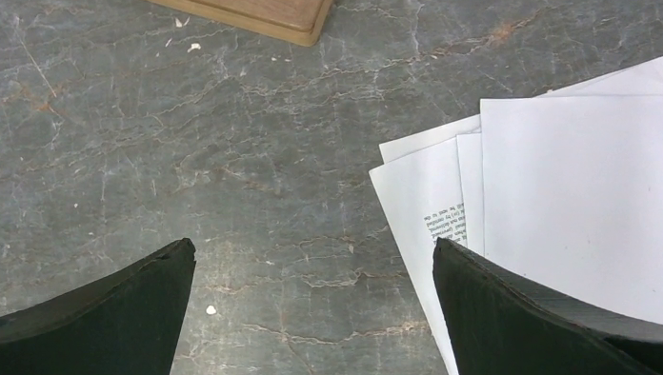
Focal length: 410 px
How distant is point 242,223 from point 161,272 (meters)? Roughly is fine. Digits only.
0.18

How distant is point 278,335 from point 381,162 (meters)? Roughly is fine. Digits only.
0.14

How distant is point 13,119 from point 571,119 (meters)? Roughly is fine. Digits only.
0.43

